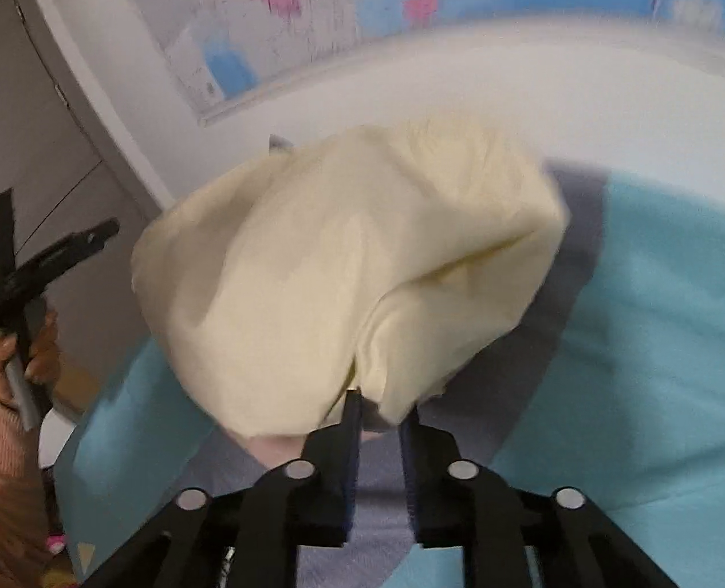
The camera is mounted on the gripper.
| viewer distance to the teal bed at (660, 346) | 0.14 m |
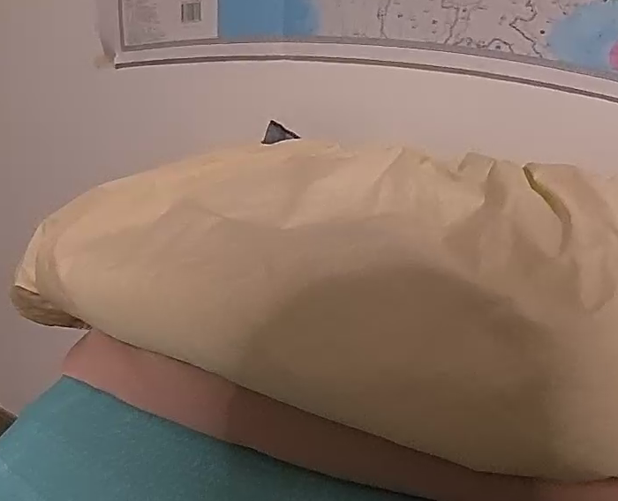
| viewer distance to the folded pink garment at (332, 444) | 0.23 m |
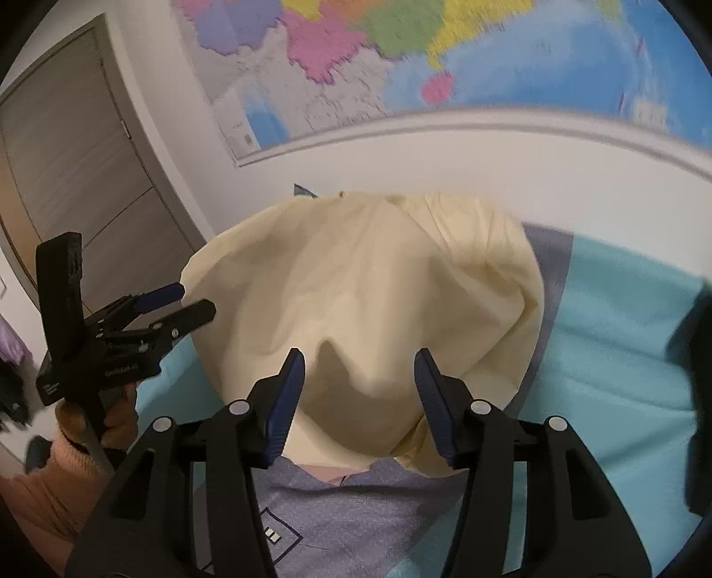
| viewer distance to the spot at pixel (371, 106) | 0.25 m |
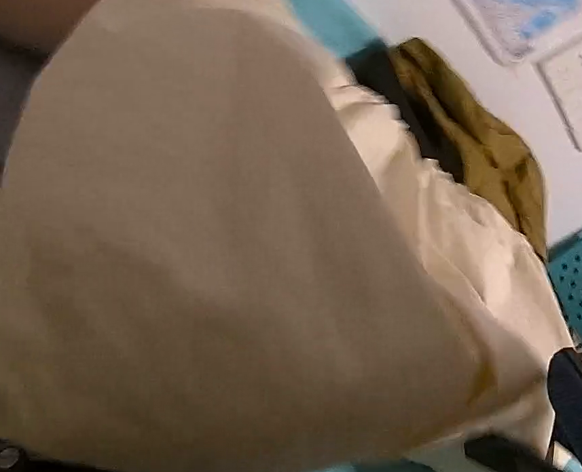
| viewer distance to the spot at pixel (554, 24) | 0.40 m |
